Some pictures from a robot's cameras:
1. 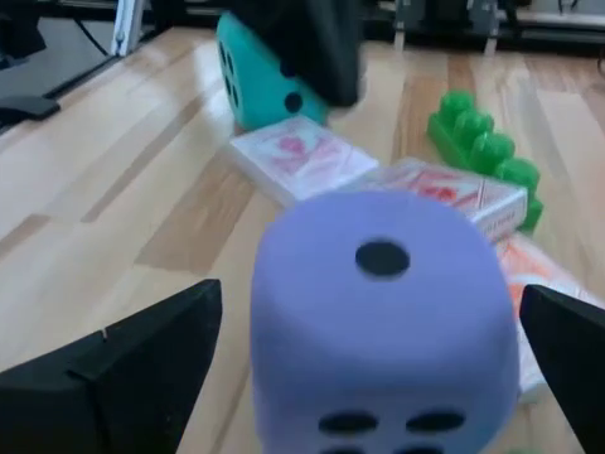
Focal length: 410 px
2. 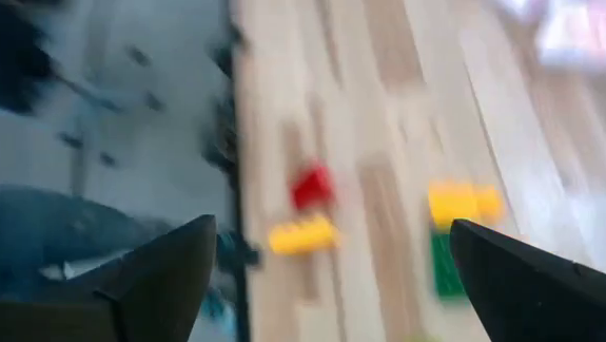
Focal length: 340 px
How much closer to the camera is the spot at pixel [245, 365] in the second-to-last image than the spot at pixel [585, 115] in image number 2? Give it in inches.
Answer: 4.7 inches
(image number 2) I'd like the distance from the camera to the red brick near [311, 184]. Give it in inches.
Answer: 14.7 inches
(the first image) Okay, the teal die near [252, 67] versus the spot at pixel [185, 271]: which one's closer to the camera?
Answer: the spot at pixel [185, 271]
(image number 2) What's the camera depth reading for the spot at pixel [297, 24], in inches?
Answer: 18.4 inches
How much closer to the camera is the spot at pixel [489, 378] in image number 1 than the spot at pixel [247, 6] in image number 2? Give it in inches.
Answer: 16.1 inches
